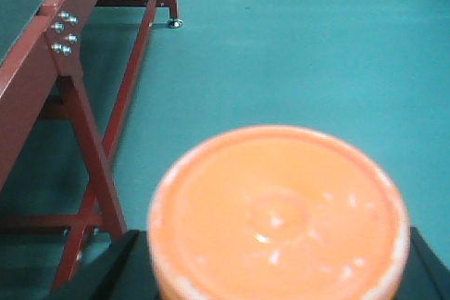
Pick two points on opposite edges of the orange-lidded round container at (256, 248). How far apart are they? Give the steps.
Physical span ≈ 4.9 cm
Opposite edges: (149, 248), (408, 248)
Span in the image = 408 - 149 = 259 px
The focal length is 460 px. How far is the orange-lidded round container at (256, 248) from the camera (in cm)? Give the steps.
Distance = focal length * physical span / span in the image = 460 * 4.9 / 259 = 8.7 cm
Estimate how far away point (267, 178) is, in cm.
9.8
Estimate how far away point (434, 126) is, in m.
1.77
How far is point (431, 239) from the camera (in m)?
1.39
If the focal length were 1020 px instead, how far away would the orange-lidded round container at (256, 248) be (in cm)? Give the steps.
Distance = focal length * physical span / span in the image = 1020 * 4.9 / 259 = 19.3 cm
